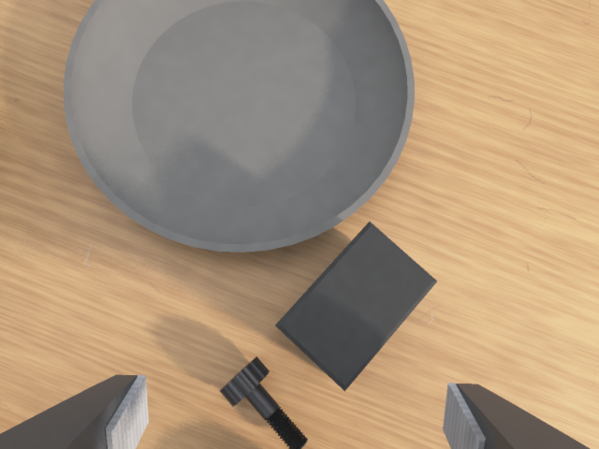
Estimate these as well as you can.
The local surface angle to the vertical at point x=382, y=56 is 49°.
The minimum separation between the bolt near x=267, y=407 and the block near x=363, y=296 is 1.4 cm.
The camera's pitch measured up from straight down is 12°.
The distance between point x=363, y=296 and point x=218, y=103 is 11.4 cm.
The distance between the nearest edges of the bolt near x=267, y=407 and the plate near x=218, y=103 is 4.2 cm.
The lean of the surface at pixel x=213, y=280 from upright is 90°.
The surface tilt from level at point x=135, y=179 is 35°.
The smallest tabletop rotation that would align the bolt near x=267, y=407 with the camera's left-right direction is 48°.
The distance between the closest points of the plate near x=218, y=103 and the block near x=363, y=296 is 0.7 cm.
